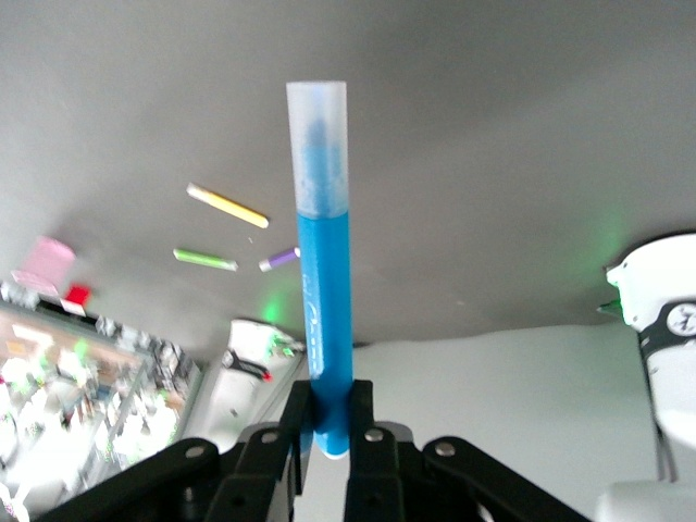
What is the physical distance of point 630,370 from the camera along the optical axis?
0.757 meters

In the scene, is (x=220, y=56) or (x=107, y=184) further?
(x=107, y=184)

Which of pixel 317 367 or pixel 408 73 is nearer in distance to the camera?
pixel 317 367

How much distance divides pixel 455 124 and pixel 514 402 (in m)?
0.651

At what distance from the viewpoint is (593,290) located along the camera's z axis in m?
0.711

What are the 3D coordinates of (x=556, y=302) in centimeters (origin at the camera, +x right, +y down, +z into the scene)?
(38.1, 7.5, 77.8)

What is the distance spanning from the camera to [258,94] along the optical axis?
1.525ft

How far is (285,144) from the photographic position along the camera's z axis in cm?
53.1

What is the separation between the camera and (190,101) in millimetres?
494

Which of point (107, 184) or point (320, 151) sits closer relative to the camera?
point (320, 151)

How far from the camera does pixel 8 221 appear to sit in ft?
2.996

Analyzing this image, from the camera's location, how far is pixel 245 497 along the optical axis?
87mm

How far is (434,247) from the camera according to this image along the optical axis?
0.680 metres

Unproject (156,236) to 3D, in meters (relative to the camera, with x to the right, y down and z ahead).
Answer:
(-0.392, -0.053, 0.844)

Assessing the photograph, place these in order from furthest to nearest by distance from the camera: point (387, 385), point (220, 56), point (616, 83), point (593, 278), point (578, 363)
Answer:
1. point (387, 385)
2. point (578, 363)
3. point (593, 278)
4. point (220, 56)
5. point (616, 83)

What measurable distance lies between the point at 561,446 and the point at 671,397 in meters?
0.362

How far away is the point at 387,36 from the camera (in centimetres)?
37.7

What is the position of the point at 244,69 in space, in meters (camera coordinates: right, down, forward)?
(-0.112, -0.203, 0.438)

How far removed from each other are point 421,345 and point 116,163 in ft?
2.615

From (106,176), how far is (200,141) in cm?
23.2

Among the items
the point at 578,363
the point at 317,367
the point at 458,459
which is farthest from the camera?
the point at 578,363

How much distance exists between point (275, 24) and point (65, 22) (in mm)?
228

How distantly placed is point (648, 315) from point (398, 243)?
1.166ft
